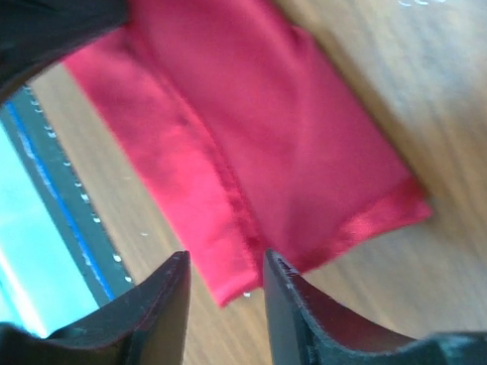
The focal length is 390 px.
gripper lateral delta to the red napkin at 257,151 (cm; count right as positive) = +1.5
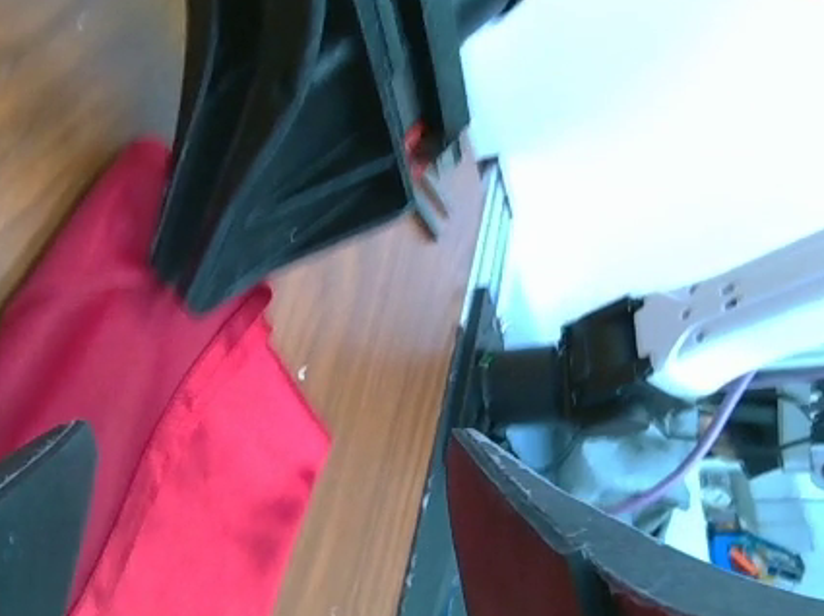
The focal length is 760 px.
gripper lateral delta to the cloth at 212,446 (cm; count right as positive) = -2.6
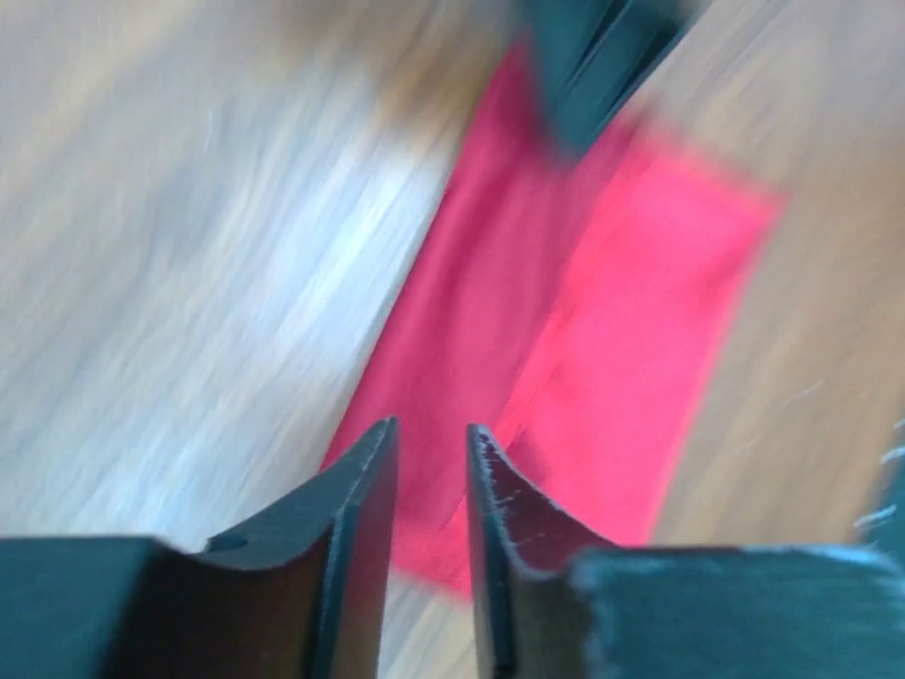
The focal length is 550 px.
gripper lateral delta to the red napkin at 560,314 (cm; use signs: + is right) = +5.5
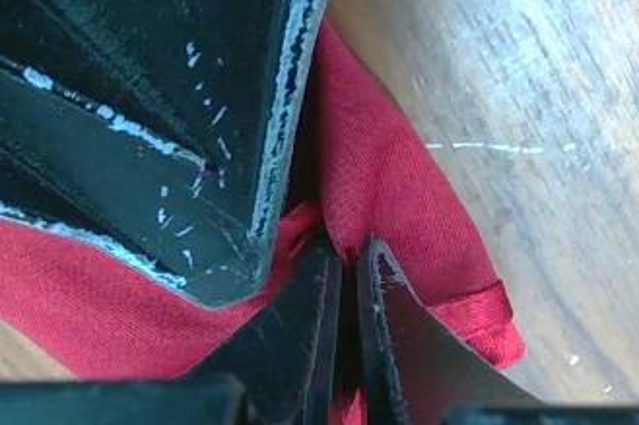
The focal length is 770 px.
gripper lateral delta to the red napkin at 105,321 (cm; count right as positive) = -5.2
